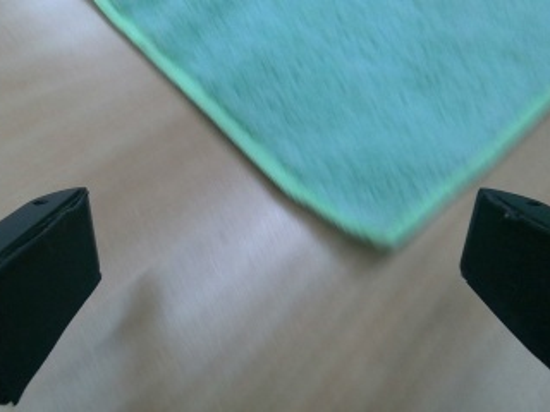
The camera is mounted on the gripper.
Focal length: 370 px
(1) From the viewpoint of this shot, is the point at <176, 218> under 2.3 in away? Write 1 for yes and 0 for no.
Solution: 0
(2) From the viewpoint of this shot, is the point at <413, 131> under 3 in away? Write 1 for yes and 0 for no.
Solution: 0
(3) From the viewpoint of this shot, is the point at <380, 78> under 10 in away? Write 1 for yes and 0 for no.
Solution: 1
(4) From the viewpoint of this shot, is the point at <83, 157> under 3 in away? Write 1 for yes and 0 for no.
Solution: 0
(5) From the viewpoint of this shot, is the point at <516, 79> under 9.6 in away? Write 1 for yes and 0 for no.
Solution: 1
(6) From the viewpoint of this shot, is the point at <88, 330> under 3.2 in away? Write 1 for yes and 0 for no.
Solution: 0
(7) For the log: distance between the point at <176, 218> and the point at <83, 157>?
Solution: 1.7 in
